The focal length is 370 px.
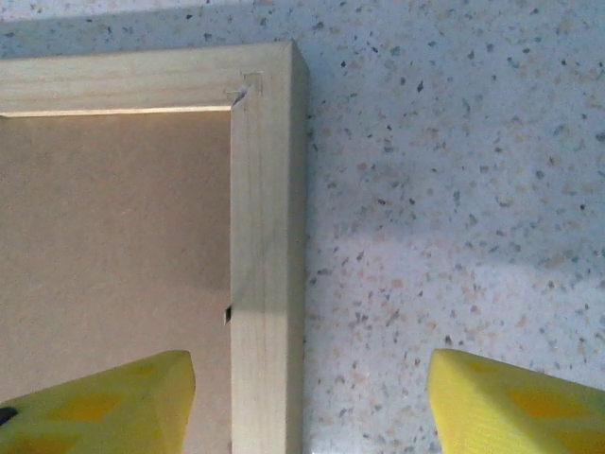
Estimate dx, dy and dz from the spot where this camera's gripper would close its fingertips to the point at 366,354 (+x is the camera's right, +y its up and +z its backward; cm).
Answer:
(2.1, -0.9, -3.8)

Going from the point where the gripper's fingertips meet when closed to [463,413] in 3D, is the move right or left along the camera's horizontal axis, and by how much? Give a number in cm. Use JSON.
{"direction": "right", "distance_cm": 3.1}

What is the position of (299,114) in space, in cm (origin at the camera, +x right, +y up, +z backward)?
(-0.1, 3.6, -11.5)

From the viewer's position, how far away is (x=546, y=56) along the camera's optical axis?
0.368 feet

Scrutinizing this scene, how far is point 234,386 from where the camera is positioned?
117 mm

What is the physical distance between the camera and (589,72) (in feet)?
0.362

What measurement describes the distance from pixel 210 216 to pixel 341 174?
0.048m

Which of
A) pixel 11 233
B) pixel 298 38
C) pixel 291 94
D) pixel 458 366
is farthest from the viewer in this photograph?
pixel 11 233

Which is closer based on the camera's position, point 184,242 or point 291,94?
point 291,94

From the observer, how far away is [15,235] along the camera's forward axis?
150mm

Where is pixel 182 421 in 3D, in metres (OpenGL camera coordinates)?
(-0.029, -0.045, -0.087)

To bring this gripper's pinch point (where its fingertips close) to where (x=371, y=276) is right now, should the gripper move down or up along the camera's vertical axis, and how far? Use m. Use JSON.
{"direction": "up", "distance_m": 0.019}

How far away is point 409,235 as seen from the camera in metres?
0.125

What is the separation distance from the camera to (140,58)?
111 millimetres

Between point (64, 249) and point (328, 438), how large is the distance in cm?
12.5

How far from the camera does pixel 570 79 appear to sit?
11.2cm

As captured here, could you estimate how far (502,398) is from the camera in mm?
65

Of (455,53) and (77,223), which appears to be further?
(77,223)

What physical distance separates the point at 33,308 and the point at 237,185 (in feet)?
0.364

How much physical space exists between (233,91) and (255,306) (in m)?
0.065

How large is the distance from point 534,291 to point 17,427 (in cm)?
13.5

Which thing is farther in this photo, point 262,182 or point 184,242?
point 184,242

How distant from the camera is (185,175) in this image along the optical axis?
0.129 meters

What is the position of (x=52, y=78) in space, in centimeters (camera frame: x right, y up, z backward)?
(-8.2, 4.9, -11.9)

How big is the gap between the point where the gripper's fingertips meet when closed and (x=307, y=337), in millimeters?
42

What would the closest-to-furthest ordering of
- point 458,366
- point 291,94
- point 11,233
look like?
point 458,366 < point 291,94 < point 11,233

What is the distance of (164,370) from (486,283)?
3.95 inches
